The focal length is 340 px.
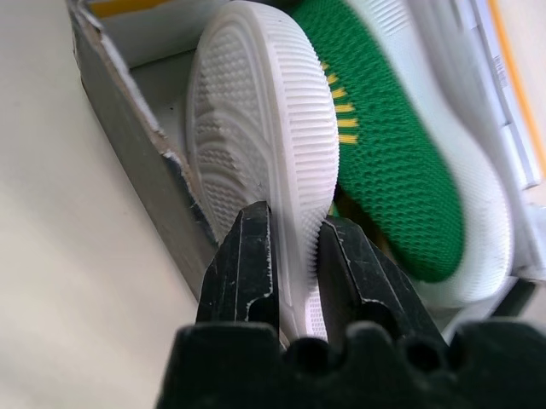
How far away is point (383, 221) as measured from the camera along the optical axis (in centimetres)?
12.6

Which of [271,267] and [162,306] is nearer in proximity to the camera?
[271,267]

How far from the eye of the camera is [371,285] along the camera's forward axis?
0.067m

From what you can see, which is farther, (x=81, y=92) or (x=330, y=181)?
(x=81, y=92)

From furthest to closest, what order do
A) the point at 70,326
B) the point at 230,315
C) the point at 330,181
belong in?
the point at 70,326, the point at 330,181, the point at 230,315

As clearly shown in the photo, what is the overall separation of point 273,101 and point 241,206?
0.038 meters

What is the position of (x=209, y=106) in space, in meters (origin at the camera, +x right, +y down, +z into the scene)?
(-0.020, -0.032, 0.112)

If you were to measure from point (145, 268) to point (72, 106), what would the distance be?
0.231ft

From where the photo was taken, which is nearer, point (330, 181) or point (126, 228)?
point (330, 181)

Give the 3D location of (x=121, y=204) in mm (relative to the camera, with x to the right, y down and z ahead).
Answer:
(-60, 0, 137)

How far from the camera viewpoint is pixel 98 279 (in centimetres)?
13.1

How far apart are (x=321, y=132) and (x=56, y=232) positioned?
105 millimetres

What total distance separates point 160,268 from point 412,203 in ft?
0.340

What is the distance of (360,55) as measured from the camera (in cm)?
11.7

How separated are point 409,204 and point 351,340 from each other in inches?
3.09

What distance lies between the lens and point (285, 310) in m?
0.095

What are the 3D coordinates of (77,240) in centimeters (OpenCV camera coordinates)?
(-7.4, 1.4, 12.9)

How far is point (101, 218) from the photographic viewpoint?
133 mm

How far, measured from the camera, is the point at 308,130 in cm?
8.9

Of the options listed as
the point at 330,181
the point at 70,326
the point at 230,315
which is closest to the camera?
the point at 230,315

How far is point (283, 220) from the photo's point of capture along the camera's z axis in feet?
0.289

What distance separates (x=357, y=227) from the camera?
8.5 cm
